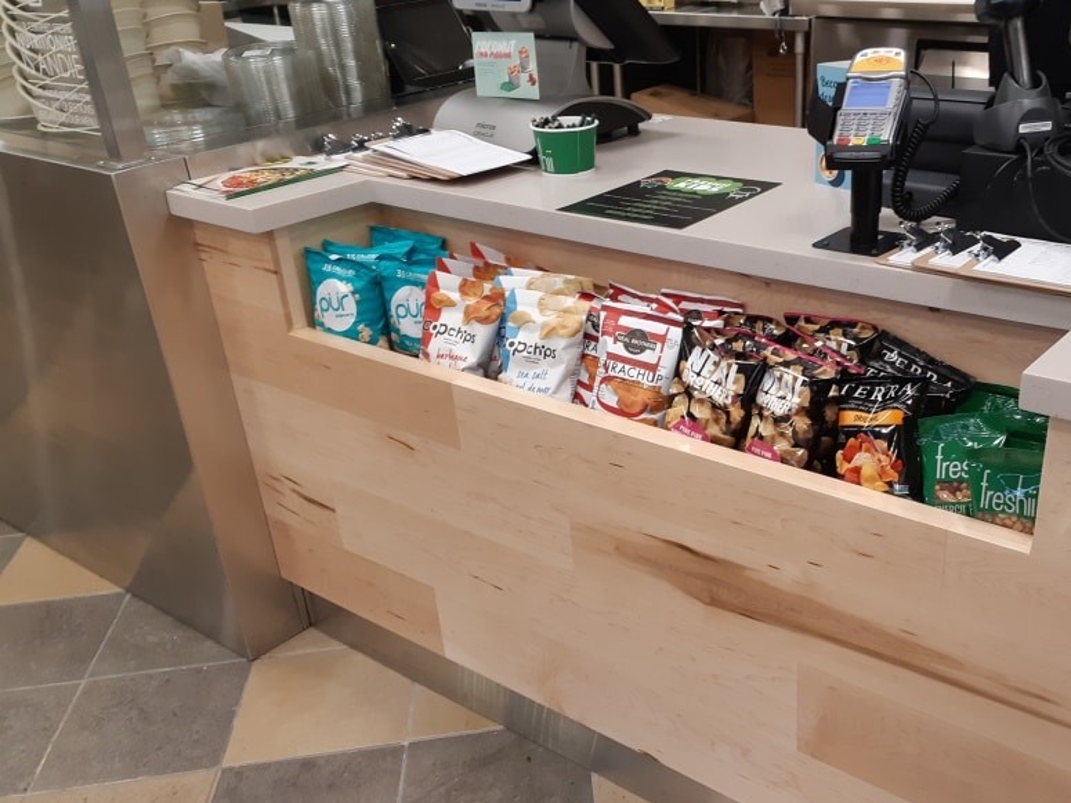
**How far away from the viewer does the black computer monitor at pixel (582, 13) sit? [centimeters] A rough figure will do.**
225 cm

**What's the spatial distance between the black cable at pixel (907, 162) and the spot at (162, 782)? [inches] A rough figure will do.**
54 in

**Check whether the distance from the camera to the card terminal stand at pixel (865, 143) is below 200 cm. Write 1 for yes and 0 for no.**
1

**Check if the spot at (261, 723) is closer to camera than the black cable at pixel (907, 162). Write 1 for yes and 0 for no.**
0

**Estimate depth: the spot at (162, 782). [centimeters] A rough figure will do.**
228 cm

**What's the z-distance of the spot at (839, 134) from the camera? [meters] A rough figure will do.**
1.75 m

